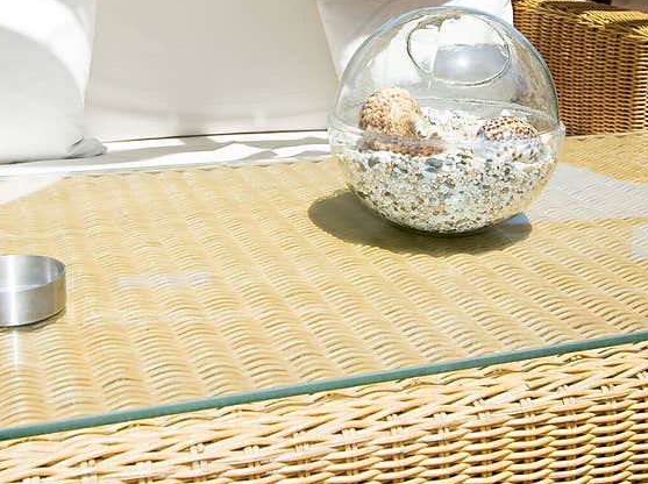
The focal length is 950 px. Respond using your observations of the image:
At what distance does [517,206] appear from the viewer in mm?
1062

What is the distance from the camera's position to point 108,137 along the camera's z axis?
1.94 metres

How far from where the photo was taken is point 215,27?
1.96m

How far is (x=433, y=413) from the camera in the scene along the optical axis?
764mm

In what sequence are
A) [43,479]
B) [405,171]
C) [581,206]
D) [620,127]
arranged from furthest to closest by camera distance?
1. [620,127]
2. [581,206]
3. [405,171]
4. [43,479]

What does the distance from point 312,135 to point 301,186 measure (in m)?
0.71

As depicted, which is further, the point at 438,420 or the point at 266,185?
the point at 266,185

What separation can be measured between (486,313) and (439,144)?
209mm

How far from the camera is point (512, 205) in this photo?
3.45ft

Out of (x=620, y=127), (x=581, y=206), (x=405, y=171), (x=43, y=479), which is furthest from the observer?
(x=620, y=127)

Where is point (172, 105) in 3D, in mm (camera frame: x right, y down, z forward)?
(-315, -285, 1961)

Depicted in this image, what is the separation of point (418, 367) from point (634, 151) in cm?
84

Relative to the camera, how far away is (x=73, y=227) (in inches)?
44.1

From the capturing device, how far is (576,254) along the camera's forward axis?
1053 mm

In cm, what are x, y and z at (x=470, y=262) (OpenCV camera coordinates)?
(16, 2, 102)

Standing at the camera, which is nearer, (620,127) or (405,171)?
(405,171)

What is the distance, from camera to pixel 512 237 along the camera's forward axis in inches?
43.2

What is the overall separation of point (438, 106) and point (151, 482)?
1.98ft

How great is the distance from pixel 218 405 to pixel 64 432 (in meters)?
0.11

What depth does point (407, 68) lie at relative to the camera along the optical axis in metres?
1.13

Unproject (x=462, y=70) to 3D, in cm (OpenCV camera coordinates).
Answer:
(17, -21, 113)

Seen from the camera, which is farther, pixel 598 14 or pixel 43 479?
pixel 598 14

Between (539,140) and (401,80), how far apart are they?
0.59ft
